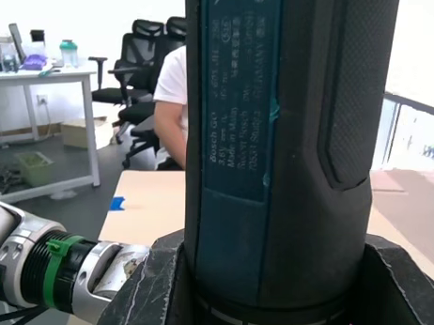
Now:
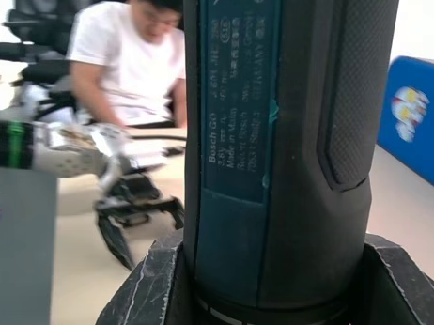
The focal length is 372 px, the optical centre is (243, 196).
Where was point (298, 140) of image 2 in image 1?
on the gripper
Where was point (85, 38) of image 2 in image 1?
[168, 78]
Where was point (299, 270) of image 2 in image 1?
on the gripper
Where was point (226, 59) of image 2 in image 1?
on the gripper
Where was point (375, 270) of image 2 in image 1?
on the gripper
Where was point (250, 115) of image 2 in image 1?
on the gripper
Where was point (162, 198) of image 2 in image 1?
hidden
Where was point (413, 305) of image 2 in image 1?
on the gripper
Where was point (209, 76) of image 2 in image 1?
on the gripper
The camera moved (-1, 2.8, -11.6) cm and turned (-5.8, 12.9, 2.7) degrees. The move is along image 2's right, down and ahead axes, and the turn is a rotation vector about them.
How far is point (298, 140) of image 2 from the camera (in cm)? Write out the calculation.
Same point in image 1: it moves with the camera, so can't triangulate
Depth by eye ≈ 5.7 cm
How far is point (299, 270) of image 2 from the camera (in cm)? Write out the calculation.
Same point in image 1: it moves with the camera, so can't triangulate
Depth by eye ≈ 6.5 cm
